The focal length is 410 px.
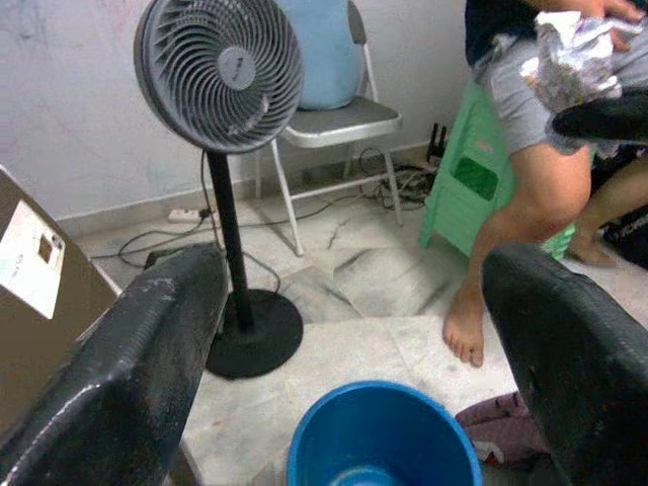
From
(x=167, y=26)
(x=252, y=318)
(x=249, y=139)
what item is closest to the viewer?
(x=167, y=26)

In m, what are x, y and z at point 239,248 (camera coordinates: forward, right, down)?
(0.904, -0.189, 0.009)

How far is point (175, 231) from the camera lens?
1400 mm

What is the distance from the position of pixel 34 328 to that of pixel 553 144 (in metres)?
0.386

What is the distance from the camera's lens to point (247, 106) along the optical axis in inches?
25.22

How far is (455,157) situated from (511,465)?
775mm

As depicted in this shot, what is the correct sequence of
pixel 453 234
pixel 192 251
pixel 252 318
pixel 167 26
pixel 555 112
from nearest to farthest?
1. pixel 192 251
2. pixel 555 112
3. pixel 167 26
4. pixel 252 318
5. pixel 453 234

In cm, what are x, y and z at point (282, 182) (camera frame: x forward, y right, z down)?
(126.1, -13.1, -18.9)

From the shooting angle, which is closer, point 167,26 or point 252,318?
point 167,26

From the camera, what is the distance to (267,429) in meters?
0.868

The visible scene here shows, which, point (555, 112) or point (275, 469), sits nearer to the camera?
point (555, 112)

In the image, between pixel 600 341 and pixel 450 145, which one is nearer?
pixel 600 341

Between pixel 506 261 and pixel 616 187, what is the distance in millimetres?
1272

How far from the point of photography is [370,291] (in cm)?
119.0

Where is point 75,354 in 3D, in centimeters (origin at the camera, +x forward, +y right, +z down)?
(5.9, -3.6, 1.6)

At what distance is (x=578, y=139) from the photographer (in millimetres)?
287

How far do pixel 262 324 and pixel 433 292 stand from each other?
1.646 feet

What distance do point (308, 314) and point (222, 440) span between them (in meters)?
0.383

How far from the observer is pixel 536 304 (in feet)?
0.257

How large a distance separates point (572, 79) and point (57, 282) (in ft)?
1.281

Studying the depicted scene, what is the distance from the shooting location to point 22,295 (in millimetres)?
258

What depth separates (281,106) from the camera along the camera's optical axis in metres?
0.673

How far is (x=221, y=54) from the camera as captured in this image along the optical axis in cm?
58.5
